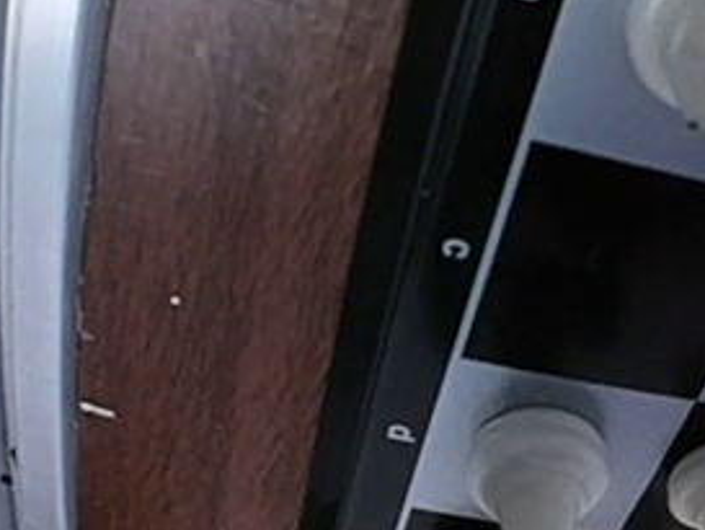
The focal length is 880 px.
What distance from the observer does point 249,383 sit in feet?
0.46

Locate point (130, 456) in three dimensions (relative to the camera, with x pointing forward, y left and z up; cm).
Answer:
(15.7, 4.1, -3.5)

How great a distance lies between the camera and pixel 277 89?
108 mm

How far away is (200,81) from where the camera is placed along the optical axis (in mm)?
109

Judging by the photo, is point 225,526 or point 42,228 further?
point 225,526

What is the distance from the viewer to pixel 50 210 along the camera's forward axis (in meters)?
0.12

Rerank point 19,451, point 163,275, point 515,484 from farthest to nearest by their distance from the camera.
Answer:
1. point 19,451
2. point 163,275
3. point 515,484

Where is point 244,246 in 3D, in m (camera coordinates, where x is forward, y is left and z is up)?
(0.123, 0.015, 0.002)

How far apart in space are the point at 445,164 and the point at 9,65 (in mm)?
63

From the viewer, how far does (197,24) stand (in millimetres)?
104

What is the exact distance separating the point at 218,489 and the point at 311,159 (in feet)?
0.24

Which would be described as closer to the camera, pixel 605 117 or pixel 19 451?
pixel 605 117

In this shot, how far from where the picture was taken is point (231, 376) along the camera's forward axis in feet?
0.46

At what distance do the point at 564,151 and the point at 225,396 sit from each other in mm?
77

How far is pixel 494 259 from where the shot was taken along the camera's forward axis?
9.8 centimetres

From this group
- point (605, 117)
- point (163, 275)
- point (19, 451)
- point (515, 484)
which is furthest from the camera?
point (19, 451)

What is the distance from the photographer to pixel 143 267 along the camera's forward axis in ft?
0.42

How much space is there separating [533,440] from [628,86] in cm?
4.8

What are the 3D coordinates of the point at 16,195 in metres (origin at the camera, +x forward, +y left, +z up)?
(0.124, 0.050, 0.009)

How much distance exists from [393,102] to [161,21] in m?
0.03

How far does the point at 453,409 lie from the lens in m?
0.11

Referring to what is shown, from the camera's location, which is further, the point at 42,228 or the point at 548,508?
the point at 42,228
